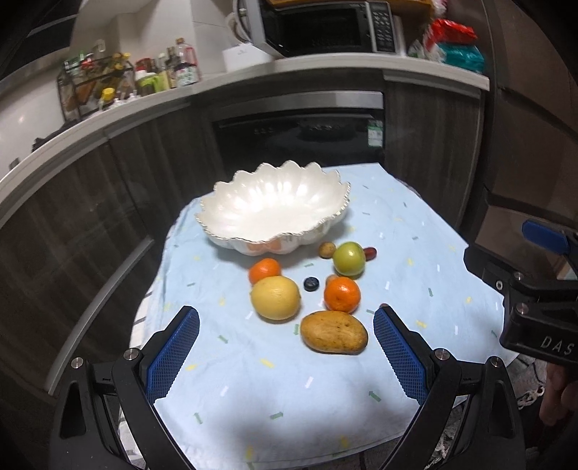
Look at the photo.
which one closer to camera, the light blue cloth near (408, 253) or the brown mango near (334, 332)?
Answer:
the brown mango
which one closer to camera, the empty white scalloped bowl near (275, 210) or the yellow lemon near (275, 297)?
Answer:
the yellow lemon
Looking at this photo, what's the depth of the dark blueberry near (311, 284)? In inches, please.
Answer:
11.7 in
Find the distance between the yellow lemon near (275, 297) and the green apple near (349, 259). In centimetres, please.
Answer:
11.1 cm
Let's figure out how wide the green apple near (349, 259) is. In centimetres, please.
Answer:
4.5 cm
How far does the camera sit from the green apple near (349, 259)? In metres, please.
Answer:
0.284 m
